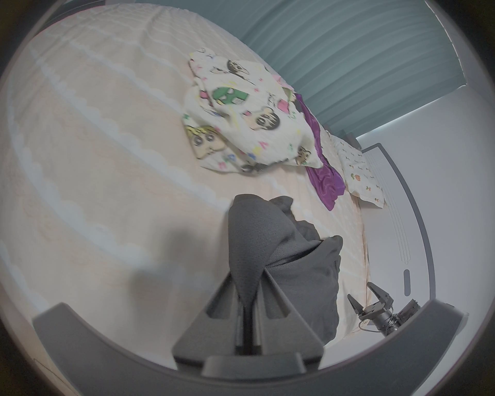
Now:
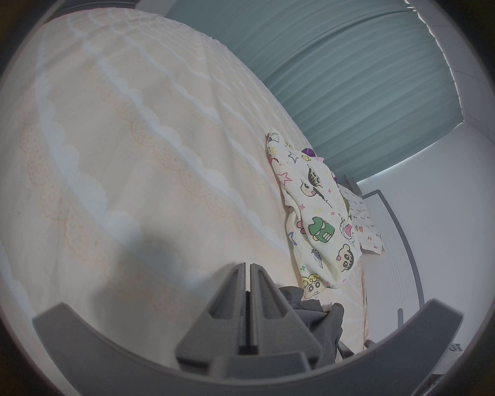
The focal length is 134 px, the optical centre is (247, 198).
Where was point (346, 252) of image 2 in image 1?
[265, 113]
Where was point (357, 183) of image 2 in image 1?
[357, 138]
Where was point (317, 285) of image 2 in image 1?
[209, 139]
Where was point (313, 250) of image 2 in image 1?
[214, 112]
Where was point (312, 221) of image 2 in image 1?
[215, 88]
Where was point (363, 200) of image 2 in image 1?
[363, 153]
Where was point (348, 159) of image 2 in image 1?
[344, 112]
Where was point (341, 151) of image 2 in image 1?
[335, 103]
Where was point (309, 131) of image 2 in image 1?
[297, 84]
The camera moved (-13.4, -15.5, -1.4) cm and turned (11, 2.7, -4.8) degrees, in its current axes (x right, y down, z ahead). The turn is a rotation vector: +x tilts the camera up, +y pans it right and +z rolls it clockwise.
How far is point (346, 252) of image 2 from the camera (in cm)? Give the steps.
Match in image 1: (265, 113)
Lens distortion: too large to triangulate
Estimated depth ≈ 17.4 cm
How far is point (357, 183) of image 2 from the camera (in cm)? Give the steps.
Match in image 1: (357, 138)
Lens distortion: too large to triangulate
Estimated depth ≈ 141.7 cm
